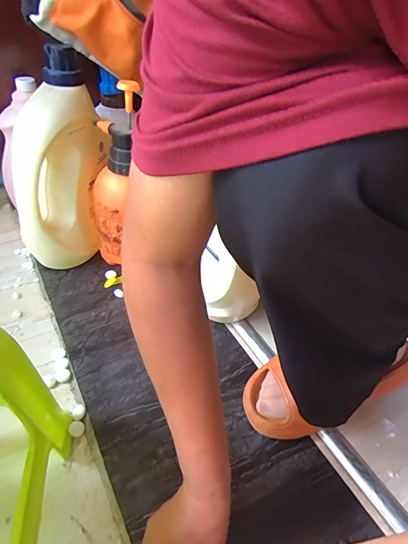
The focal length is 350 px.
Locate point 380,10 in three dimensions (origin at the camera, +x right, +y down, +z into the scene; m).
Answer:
(0.054, -0.080, 0.108)

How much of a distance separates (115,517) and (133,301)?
283 mm

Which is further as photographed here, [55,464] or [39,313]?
[39,313]

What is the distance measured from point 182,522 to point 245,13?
0.361 m

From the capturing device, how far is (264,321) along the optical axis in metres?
0.617

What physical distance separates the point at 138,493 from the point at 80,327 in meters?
0.273

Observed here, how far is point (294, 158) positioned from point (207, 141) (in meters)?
0.041

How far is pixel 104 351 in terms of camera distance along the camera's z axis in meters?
0.546

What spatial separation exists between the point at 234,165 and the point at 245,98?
2.7 centimetres

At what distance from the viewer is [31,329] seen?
581 millimetres

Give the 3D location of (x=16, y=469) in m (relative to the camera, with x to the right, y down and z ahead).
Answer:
(-0.227, 0.240, 0.422)

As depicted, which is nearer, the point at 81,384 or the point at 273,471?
the point at 273,471

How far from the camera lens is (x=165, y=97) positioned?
0.509 ft

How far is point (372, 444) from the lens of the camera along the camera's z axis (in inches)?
18.75

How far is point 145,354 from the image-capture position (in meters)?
0.281

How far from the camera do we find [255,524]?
39.3cm

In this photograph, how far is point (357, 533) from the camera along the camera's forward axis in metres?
0.393

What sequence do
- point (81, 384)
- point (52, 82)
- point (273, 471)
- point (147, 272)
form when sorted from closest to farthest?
point (147, 272), point (273, 471), point (81, 384), point (52, 82)

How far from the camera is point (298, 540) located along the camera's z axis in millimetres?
381

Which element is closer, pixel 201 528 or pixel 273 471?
pixel 201 528

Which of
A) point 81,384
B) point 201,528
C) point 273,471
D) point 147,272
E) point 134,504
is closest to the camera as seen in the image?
point 147,272

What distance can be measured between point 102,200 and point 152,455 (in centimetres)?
40.4

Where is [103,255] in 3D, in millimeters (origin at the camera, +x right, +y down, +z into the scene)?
(-197, -32, 682)
